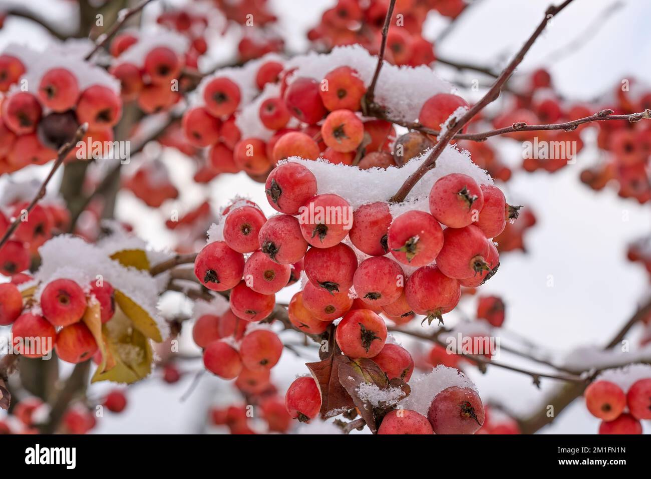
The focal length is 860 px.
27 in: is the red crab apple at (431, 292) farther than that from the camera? No.
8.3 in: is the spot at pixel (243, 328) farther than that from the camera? Yes.
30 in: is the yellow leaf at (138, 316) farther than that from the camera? No.
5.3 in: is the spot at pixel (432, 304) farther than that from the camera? Yes.
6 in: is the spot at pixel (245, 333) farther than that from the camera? Yes.
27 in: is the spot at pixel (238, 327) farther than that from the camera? No.
